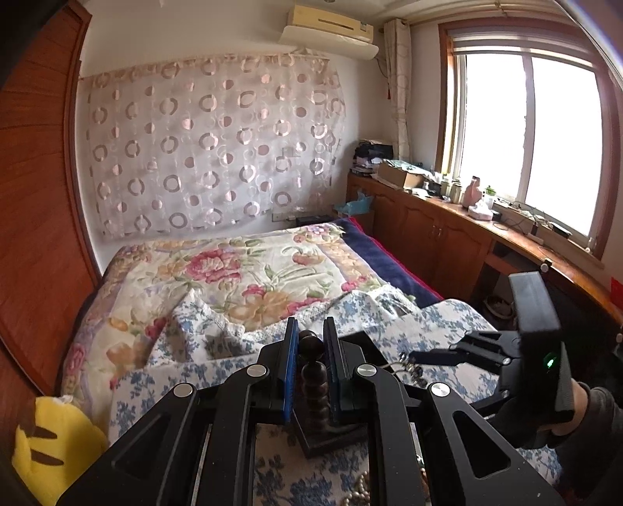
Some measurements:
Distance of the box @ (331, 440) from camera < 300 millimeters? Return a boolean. True
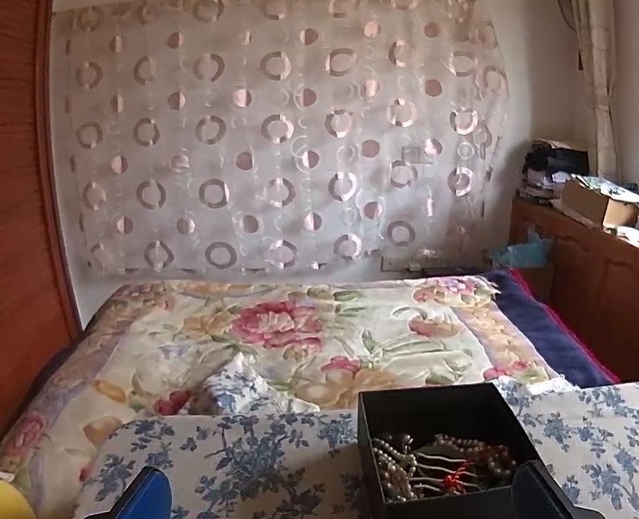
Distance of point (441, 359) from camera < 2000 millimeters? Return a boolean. True
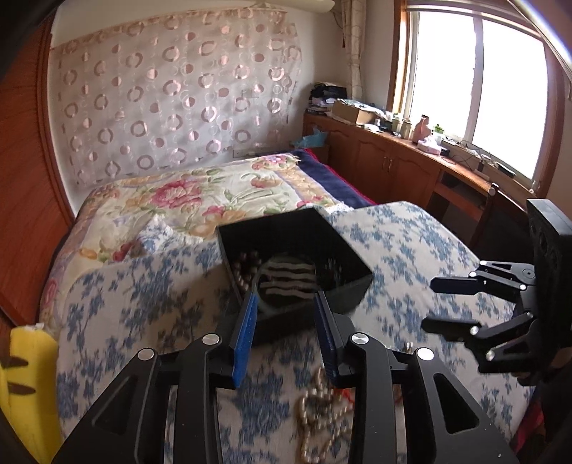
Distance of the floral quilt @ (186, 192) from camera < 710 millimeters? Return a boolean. False
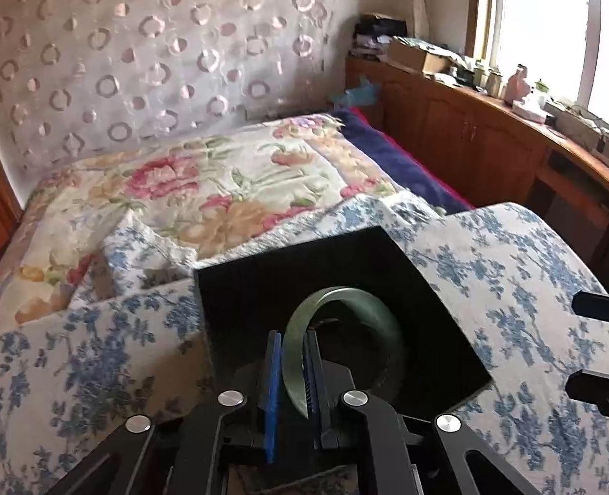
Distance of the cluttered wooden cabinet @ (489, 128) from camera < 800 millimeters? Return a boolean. False
